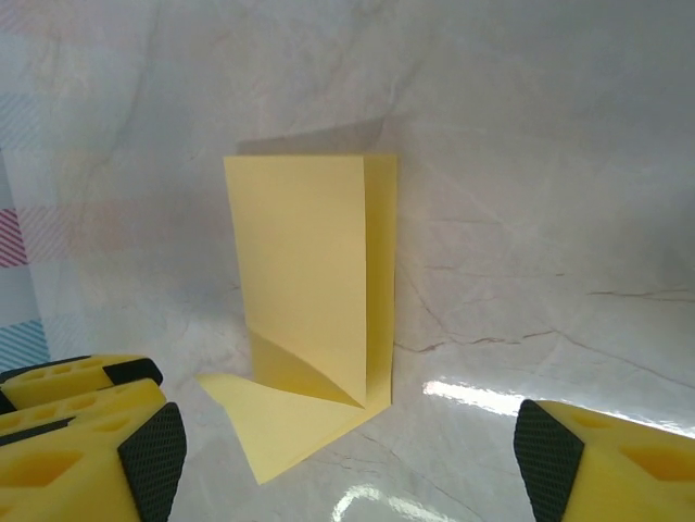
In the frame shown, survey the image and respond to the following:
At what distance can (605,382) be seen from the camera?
121mm

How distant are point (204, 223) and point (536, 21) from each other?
19.9 cm

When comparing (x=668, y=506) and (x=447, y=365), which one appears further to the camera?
(x=447, y=365)

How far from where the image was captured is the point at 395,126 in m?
0.152

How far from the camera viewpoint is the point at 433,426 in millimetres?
167

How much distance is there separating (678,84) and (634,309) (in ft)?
0.183

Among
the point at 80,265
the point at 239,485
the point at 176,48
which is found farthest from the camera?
the point at 80,265

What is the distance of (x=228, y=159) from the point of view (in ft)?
0.670

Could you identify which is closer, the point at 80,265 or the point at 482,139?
the point at 482,139

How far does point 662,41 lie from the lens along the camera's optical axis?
9.9cm

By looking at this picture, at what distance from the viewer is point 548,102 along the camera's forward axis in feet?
0.385

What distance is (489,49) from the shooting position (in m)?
0.126

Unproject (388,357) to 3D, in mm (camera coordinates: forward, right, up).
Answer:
(171, 18, -38)

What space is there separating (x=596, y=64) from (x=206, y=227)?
208 mm

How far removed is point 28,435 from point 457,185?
166mm

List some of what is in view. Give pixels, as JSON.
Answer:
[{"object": "paper", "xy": [310, 261]}]

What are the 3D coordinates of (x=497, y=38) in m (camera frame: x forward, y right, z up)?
(0.123, 0.045, 0.065)

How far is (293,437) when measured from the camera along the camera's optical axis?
21.0 centimetres
